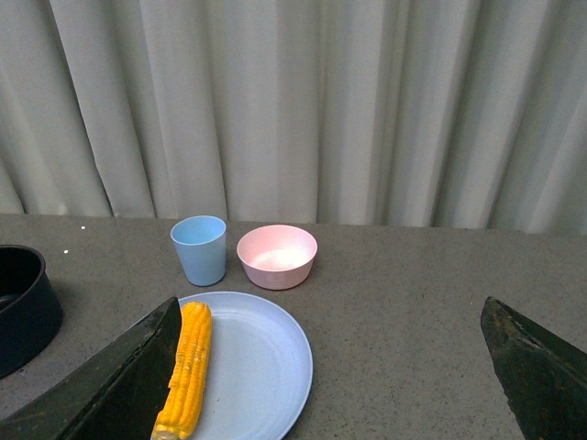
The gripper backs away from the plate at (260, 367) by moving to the right.
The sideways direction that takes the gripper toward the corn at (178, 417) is left.
